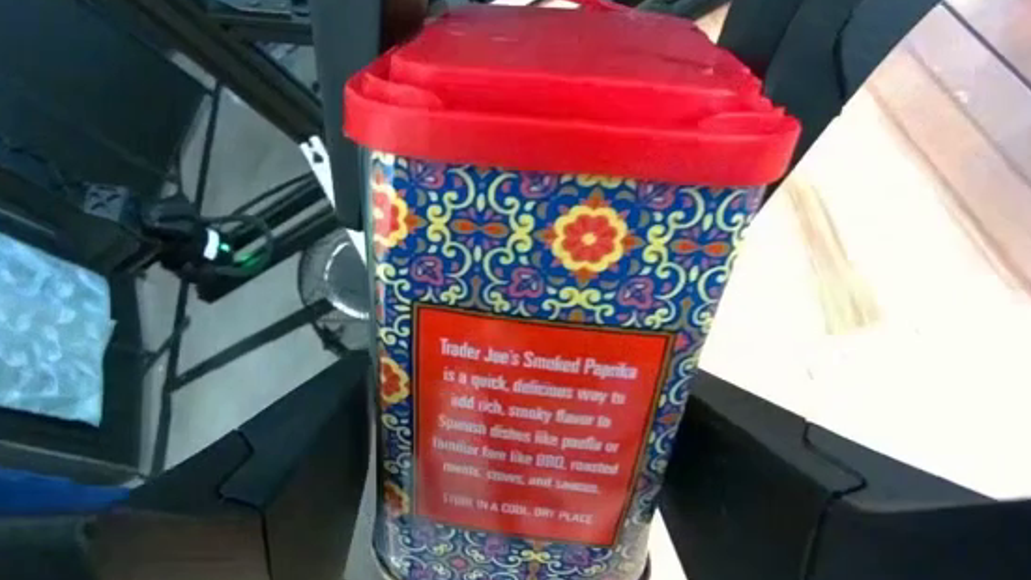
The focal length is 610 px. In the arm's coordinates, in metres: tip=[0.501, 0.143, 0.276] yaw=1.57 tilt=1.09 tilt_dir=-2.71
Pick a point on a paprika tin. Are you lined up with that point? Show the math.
Paprika tin: pixel (534, 377)
Spot straight below the gripper: (833, 565)
Gap right in the image ≈ 0.020 m (measured in the arm's xy plane; from this camera angle, the point appears left of the landing spot)
Gap up in the image ≈ -0.013 m (measured in the arm's xy plane; from this camera angle, the point appears above the landing spot)
Image right, in the arm's axes = (cos(yaw), sin(yaw)) = (cos(1.57), sin(1.57)) = (0.001, 1.000)
Image up, in the arm's axes = (-sin(yaw), cos(yaw)) = (-1.000, 0.001)
Move = gap right × image right + gap up × image up = 0.020 × (0.001, 1.000) + (-0.013) × (-1.000, 0.001) = (0.013, 0.020) m
Goal = tip + move = (0.501, 0.143) + (0.013, 0.020) = (0.514, 0.163) m
Distance to move = √(0.013² + 0.020²) = 0.024 m
Lined up (within 0.02 m)? 0.024 ≥ 0.02, so no
